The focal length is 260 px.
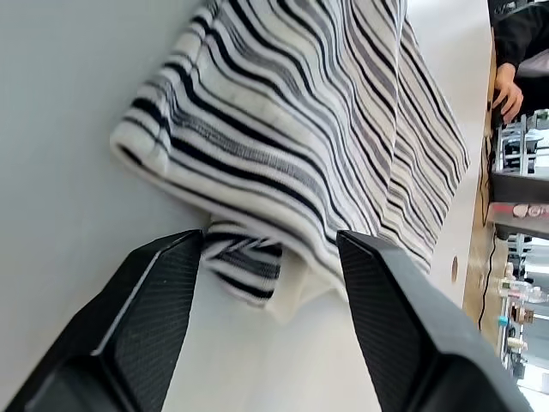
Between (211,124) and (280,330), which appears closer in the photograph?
(211,124)

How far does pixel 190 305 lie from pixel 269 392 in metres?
0.072

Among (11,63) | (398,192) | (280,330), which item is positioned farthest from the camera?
(398,192)

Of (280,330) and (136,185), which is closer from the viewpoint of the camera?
(136,185)

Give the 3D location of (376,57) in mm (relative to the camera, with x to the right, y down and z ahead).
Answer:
(64, -102, 161)

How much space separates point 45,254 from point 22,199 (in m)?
0.016

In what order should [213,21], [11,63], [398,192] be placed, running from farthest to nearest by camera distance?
[398,192] → [213,21] → [11,63]

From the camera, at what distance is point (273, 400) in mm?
131

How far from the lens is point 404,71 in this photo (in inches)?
8.43

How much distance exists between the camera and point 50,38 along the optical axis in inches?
2.86

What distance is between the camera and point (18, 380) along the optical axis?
0.232 feet

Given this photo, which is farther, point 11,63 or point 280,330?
point 280,330

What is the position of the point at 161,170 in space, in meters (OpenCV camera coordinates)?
(-0.036, -0.017, 0.086)

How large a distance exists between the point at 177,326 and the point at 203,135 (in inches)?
2.52

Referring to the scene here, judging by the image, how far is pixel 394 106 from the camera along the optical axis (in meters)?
0.182

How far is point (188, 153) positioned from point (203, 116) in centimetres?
1.4

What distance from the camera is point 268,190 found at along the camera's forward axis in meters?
0.096

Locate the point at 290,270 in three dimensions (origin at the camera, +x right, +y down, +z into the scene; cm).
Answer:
(0.8, 2.1, 11.3)

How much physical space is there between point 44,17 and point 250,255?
0.316ft

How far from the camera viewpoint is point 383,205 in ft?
0.617

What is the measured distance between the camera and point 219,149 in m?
0.092

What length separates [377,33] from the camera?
0.158 metres
